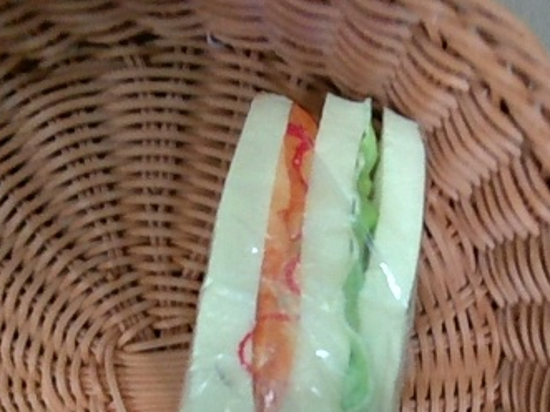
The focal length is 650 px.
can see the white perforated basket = No
camera range to the sandwich @ (304, 407) = 12.5 cm
the basket @ (0, 256) vs the surface at (344, 122) farther = The basket @ (0, 256)
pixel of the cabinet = No cabinet in this image
